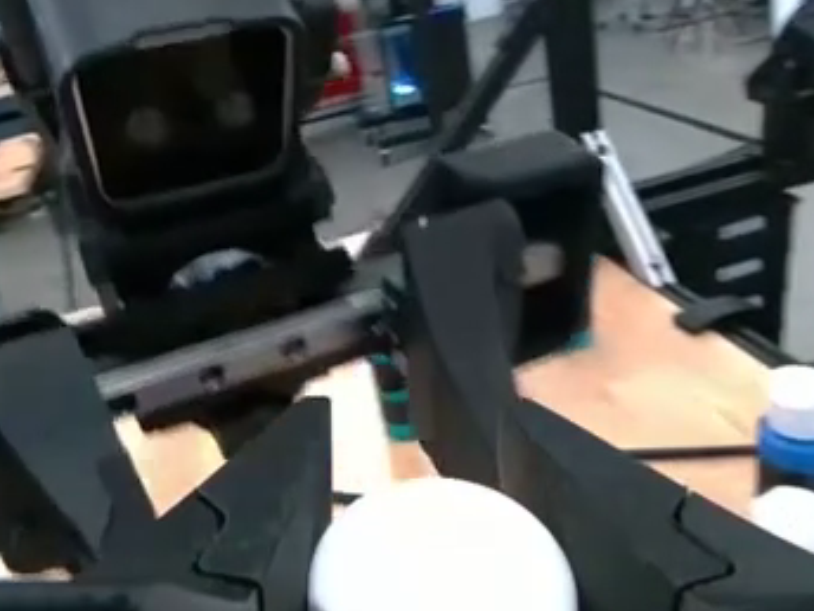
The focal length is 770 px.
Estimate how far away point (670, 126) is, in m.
3.613
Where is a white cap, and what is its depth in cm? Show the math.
Location: (803, 384)
Opposite edges: (799, 439), (807, 369)
Apparent size = √((807 - 799)² + (439 - 369)²) = 70 px
Actual size ≈ 3.1 cm
Depth = focal length × actual size / apparent size = 770 × 3.1 / 70 = 34.1 cm
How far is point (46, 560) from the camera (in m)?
0.157
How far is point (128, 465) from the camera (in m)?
0.135
